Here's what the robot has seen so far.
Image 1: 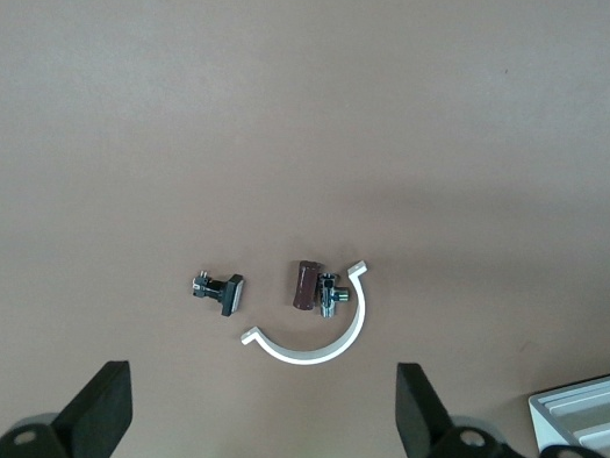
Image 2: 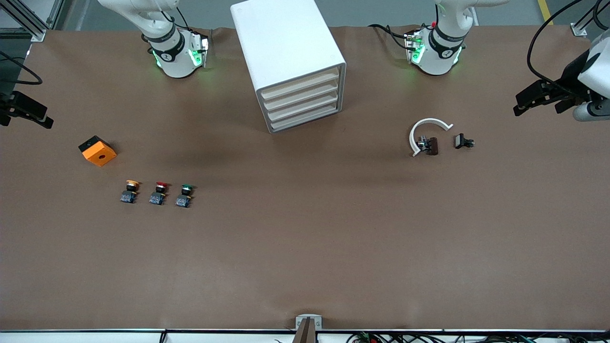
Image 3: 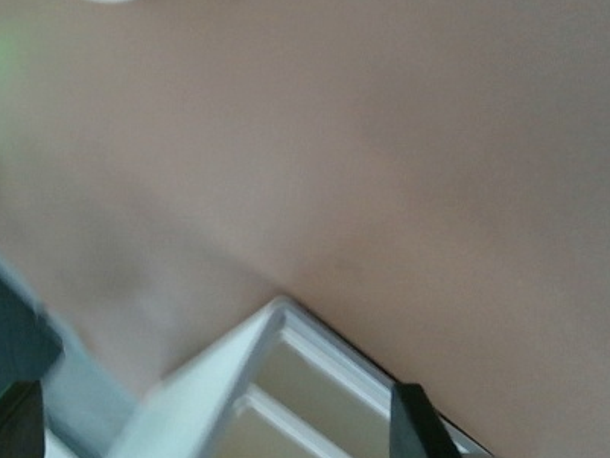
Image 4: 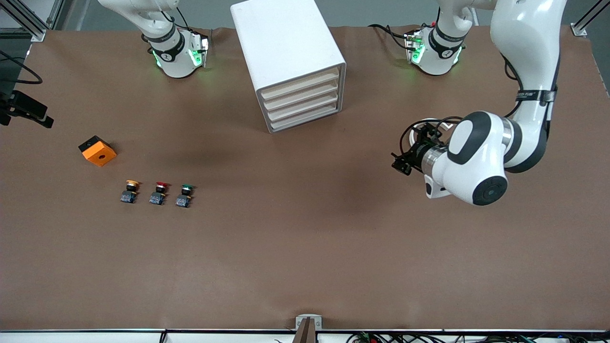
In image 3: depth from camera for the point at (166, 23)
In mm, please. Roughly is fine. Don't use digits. three hundred sixty-two millimetres
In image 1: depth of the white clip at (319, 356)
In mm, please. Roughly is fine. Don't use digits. six hundred thirty-three millimetres
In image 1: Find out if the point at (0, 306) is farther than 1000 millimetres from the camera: no
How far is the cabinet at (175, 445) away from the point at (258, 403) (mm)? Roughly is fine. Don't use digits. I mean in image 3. seventy-two millimetres
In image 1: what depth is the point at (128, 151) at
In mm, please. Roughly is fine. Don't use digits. five hundred seventy-four millimetres
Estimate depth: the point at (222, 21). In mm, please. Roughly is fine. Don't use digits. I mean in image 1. five hundred forty-four millimetres
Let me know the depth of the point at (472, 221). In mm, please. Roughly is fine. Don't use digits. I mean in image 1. six hundred twelve millimetres
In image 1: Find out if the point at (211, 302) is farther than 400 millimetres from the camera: yes
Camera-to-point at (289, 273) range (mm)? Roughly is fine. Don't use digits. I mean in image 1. six hundred nineteen millimetres
